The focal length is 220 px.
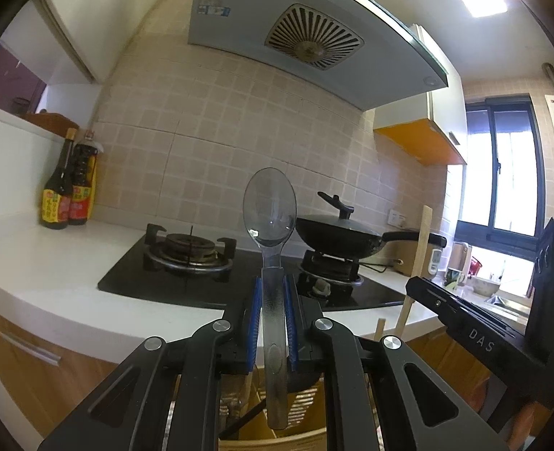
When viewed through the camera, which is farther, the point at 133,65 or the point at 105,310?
the point at 133,65

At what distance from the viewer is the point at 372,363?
0.205 feet

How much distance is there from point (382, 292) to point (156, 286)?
560mm

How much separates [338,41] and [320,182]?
59.0 centimetres

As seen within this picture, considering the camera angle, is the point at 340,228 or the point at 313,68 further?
the point at 313,68

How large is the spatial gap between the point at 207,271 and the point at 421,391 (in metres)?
0.438

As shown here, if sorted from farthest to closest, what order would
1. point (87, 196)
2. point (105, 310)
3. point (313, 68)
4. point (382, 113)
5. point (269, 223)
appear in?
1. point (382, 113)
2. point (313, 68)
3. point (87, 196)
4. point (105, 310)
5. point (269, 223)

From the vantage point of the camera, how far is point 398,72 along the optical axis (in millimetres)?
591

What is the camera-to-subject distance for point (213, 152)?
29.47 inches

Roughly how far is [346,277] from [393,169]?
81.6cm

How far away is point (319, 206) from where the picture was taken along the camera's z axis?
3.106ft

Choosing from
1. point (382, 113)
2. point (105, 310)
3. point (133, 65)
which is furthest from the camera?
point (382, 113)

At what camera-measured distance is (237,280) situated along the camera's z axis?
1.458 feet

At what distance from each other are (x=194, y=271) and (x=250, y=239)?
0.432 meters

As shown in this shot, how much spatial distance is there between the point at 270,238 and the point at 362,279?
1.989 ft

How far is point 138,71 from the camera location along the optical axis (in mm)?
573

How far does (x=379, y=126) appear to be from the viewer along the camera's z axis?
978 mm

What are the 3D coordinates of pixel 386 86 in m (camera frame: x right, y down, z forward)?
(0.457, -0.579, 0.711)

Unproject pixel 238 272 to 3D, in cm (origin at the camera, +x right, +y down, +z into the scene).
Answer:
(-8.6, 10.7, 49.3)

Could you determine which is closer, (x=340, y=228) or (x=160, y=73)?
(x=340, y=228)

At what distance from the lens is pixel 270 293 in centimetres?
11.0

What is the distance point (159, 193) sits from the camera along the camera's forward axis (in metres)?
0.696

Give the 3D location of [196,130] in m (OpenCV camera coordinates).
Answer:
(-0.289, -0.341, 0.711)
